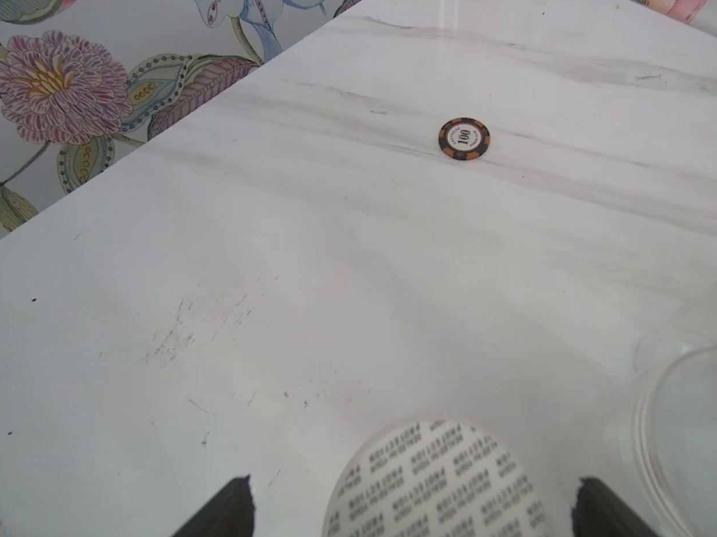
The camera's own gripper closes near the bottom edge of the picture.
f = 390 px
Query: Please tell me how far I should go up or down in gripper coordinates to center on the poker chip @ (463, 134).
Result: up 53 mm
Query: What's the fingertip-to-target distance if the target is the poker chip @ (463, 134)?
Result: 265 mm
